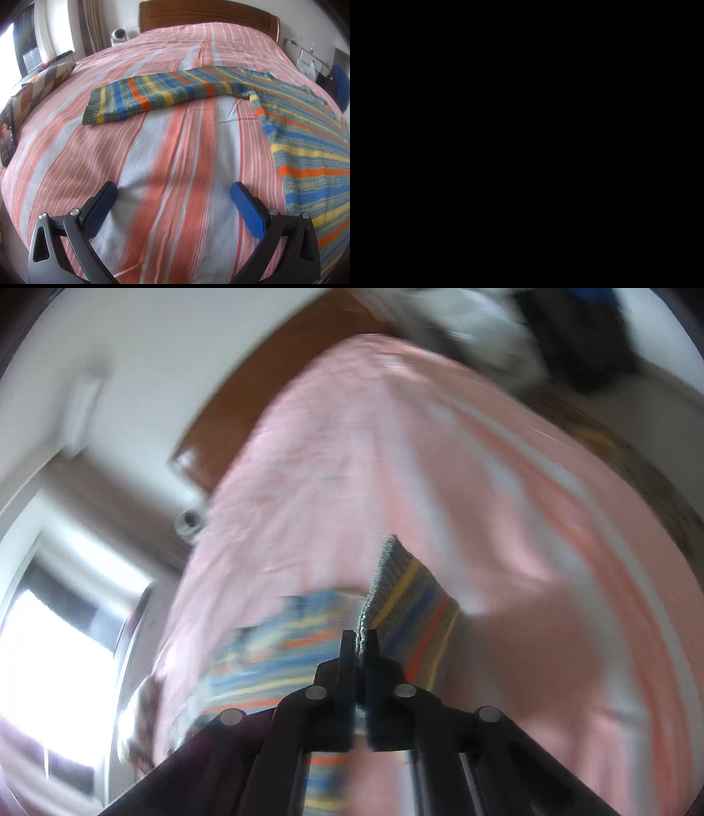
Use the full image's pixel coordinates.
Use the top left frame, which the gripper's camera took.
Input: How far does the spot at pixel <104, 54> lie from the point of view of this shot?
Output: It's 46.5 centimeters away.
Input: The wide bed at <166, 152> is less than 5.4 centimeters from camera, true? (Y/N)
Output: N.
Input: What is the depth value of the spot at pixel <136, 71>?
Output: Around 23.9 centimeters.
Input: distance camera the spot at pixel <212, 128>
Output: Maybe 13.2 centimeters.
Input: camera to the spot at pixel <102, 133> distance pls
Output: It's about 12.6 centimeters away.
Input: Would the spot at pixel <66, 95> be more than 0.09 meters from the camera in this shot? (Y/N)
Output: Y.
